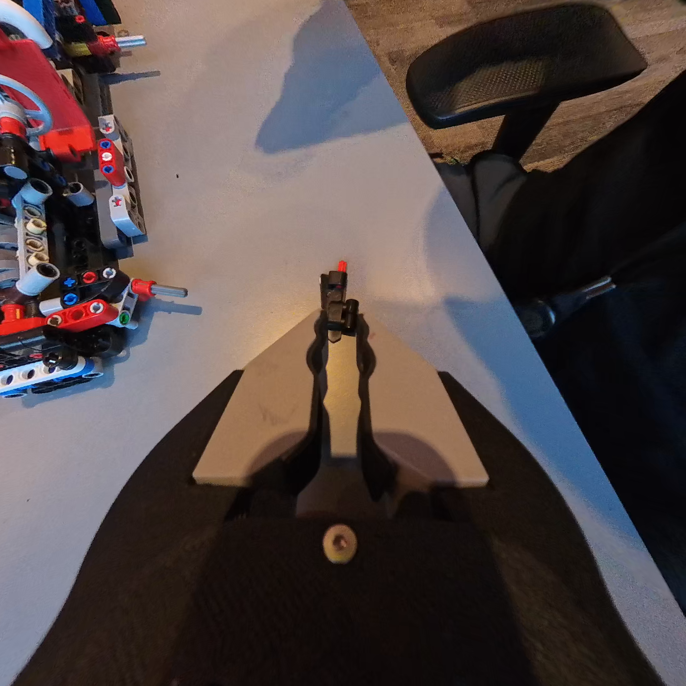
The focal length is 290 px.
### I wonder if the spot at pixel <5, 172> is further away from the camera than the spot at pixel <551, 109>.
Nope.

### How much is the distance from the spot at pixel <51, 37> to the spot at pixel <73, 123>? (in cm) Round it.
3

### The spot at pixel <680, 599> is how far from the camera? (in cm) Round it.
19

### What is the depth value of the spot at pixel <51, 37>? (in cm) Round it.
13

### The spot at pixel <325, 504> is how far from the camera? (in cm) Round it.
13

